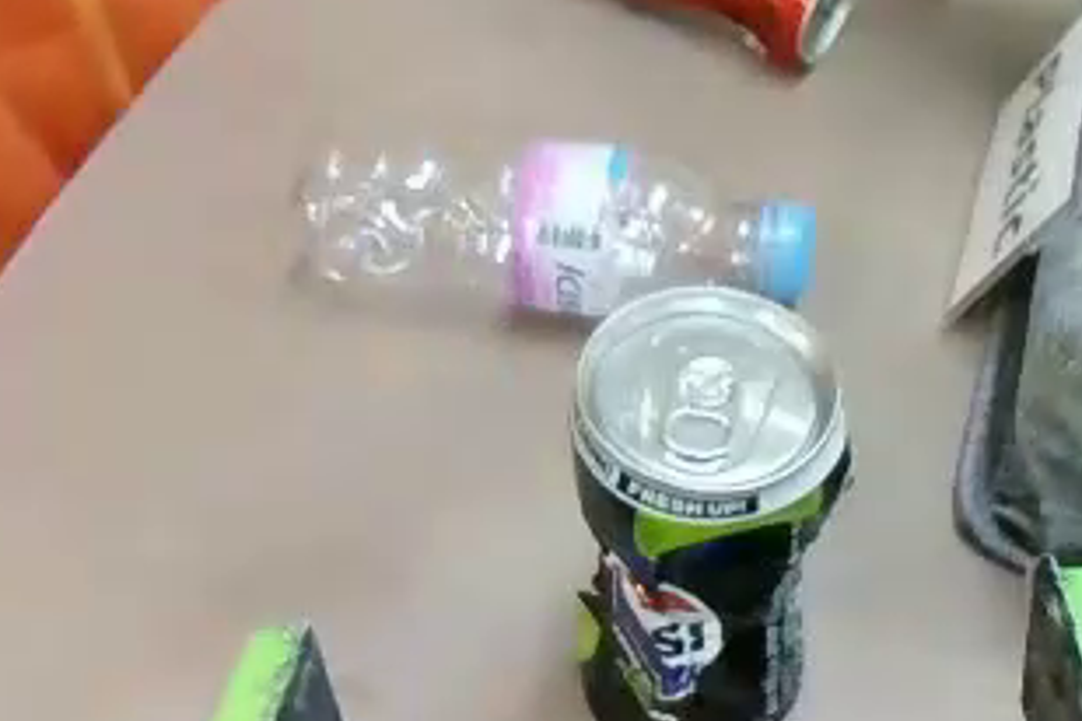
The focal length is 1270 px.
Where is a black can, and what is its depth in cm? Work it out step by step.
Position in the image: (705, 572)
Edge pixels: (589, 531), (827, 521)
Size in pixels = sqrt((827 - 589)**2 + (531 - 521)**2) = 238 px
True size ~ 4.9 cm
Depth = focal length * true size / size in pixels = 1270 * 4.9 / 238 = 26.1 cm
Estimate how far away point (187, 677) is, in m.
0.338
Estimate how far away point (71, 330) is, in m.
0.414
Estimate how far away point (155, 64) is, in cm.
52.8
